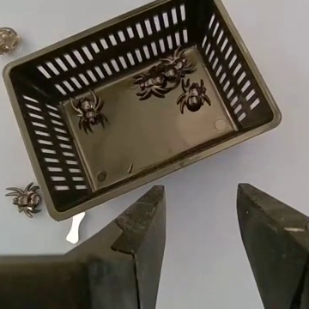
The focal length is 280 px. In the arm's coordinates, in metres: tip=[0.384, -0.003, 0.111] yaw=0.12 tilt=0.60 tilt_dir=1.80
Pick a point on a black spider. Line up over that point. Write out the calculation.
Black spider: pixel (25, 196)
Going straight down, the gripper lands at: (197, 211)
Gap right in the picture: about -0.139 m
Gap up in the picture: about 0.010 m
Picture right, in the arm's axes = (cos(yaw), sin(yaw)) = (cos(0.12), sin(0.12)) = (0.993, 0.120)
Picture up, in the arm's axes = (-sin(yaw), cos(yaw)) = (-0.120, 0.993)
Move = gap right * picture right + gap up * picture up = -0.139 * (0.993, 0.120) + 0.010 * (-0.120, 0.993) = (-0.139, -0.007) m
New position = tip + move = (0.384, -0.003) + (-0.139, -0.007) = (0.245, -0.010) m
Length of the move = sqrt((-0.139)^2 + (-0.007)^2) = 0.139 m
Lined up already (within 0.02 m)? 0.139 >= 0.02, so no
